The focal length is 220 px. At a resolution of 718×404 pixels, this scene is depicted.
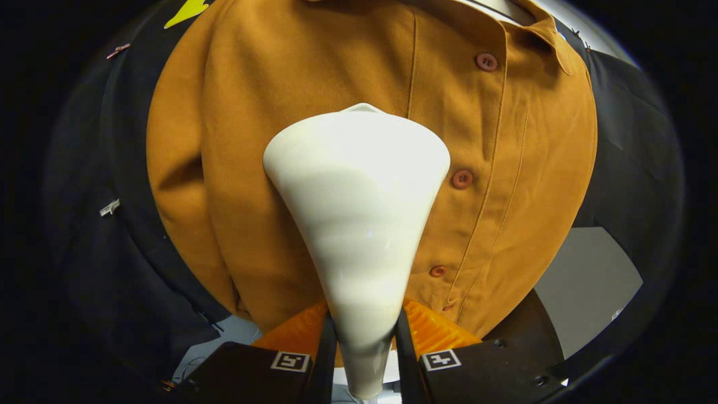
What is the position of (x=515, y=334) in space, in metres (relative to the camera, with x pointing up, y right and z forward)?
(-0.230, 0.236, 0.211)

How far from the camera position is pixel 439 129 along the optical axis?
0.12 metres

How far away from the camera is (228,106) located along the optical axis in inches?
3.66

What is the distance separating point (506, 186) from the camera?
0.14 meters

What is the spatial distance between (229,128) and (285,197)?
55 millimetres

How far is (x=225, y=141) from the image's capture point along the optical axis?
0.10 m

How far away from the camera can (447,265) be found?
0.571ft

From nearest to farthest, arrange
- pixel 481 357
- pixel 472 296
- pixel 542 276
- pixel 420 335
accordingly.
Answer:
1. pixel 481 357
2. pixel 420 335
3. pixel 472 296
4. pixel 542 276

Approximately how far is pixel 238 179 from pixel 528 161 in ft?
0.67

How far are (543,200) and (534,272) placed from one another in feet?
0.36

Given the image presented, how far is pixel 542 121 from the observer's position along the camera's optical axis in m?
0.12

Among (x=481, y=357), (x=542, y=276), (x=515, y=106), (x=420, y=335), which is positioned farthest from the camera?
(x=542, y=276)

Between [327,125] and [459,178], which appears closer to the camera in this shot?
[327,125]

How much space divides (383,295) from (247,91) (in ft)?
0.46

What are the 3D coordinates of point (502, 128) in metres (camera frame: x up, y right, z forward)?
(0.059, 0.099, 0.123)

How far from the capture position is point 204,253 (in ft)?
0.43

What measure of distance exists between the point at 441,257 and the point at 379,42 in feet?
0.59

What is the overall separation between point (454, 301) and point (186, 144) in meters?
0.28

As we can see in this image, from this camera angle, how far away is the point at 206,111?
0.299 ft

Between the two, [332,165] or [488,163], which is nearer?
[332,165]

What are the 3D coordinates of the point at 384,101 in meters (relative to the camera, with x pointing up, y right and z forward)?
(0.063, 0.013, 0.109)

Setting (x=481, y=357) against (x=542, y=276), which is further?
(x=542, y=276)

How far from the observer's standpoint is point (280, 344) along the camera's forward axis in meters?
0.08
